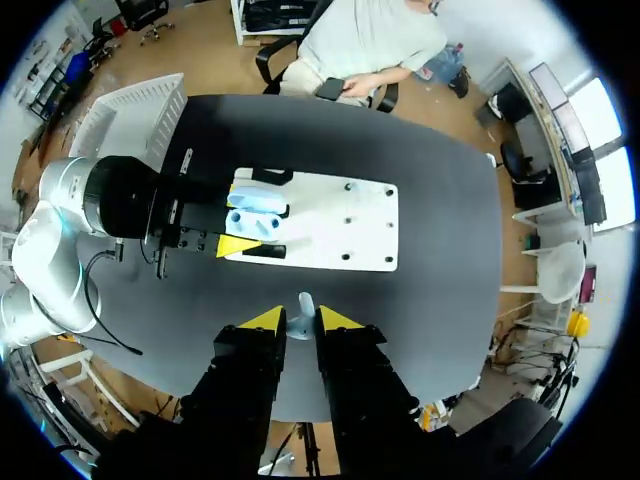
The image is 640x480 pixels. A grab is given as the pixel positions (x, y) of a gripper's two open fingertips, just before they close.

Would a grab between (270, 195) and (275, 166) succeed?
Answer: Yes

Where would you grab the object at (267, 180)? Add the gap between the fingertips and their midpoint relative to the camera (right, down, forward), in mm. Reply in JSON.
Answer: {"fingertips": [[271, 191], [274, 169]], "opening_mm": 40, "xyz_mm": [-60, -89, 345]}

